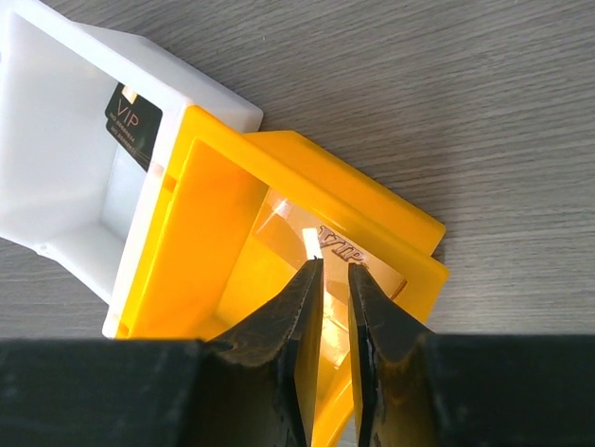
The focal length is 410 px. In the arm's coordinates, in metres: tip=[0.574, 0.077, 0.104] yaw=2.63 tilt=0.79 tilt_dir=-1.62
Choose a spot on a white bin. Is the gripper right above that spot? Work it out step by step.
White bin: at (68, 194)
Going straight down, the gripper lands at: (396, 230)
Gap right in the picture ≈ -0.224 m
Gap up in the picture ≈ 0.011 m
Picture right, in the arm's axes = (cos(yaw), sin(yaw)) = (cos(2.63), sin(2.63)) = (-0.872, 0.490)
Picture up, in the arm's axes = (-sin(yaw), cos(yaw)) = (-0.490, -0.872)
Move = gap right * picture right + gap up * picture up = -0.224 * (-0.872, 0.490) + 0.011 * (-0.490, -0.872) = (0.190, -0.119) m
Target = tip + move = (0.574, 0.077) + (0.190, -0.119) = (0.764, -0.042) m
Distance to move = sqrt(0.190^2 + (-0.119)^2) = 0.224 m
Lined up (within 0.02 m)? 0.224 >= 0.02, so no
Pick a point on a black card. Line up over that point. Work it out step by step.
Black card: at (132, 114)
Going straight down, the gripper lands at: (396, 230)
Gap right in the picture ≈ -0.162 m
Gap up in the picture ≈ 0.064 m
Picture right, in the arm's axes = (cos(yaw), sin(yaw)) = (cos(2.63), sin(2.63)) = (-0.872, 0.490)
Picture up, in the arm's axes = (-sin(yaw), cos(yaw)) = (-0.490, -0.872)
Move = gap right * picture right + gap up * picture up = -0.162 * (-0.872, 0.490) + 0.064 * (-0.490, -0.872) = (0.110, -0.135) m
Target = tip + move = (0.574, 0.077) + (0.110, -0.135) = (0.684, -0.058) m
Distance to move = sqrt(0.110^2 + (-0.135)^2) = 0.174 m
Lined up already (within 0.02 m)? 0.174 >= 0.02, so no
